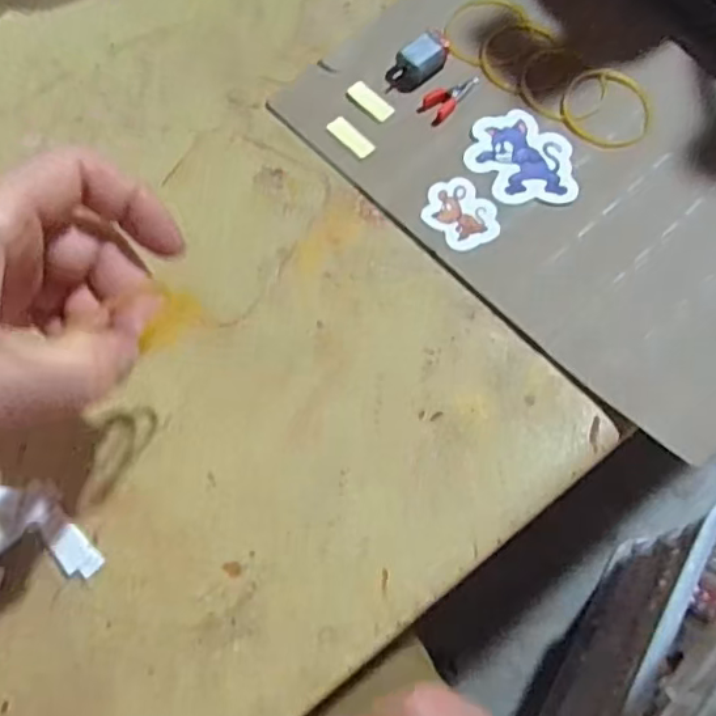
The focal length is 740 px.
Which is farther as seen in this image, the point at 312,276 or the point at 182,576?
the point at 312,276

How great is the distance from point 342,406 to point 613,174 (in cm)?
18.5

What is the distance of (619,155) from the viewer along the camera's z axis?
377 mm

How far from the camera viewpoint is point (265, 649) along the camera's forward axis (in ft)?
1.001

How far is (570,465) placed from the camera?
0.328 meters

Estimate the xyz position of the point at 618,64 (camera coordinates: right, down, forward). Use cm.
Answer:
(14.5, -16.3, 39.7)

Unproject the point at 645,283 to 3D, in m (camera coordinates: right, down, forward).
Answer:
(0.138, -0.036, 0.347)

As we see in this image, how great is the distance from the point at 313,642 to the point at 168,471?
3.78 inches

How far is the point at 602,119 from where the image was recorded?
385 millimetres

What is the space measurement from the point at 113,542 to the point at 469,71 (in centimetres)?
30.0

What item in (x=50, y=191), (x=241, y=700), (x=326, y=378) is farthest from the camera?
(x=326, y=378)

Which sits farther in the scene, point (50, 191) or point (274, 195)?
point (274, 195)

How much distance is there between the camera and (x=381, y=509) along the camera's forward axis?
1.062ft

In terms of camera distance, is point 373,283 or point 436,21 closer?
point 373,283

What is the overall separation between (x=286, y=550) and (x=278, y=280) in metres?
0.128

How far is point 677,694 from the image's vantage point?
64.5 cm

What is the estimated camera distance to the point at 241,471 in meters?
0.330

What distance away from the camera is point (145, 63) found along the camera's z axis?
1.356 ft

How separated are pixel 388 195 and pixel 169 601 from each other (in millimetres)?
216

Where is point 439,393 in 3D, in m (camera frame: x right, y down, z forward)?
(0.038, 0.016, 0.342)

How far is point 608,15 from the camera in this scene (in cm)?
39.6

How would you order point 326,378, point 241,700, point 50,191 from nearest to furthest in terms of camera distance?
1. point 50,191
2. point 241,700
3. point 326,378

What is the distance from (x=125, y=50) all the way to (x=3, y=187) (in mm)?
230
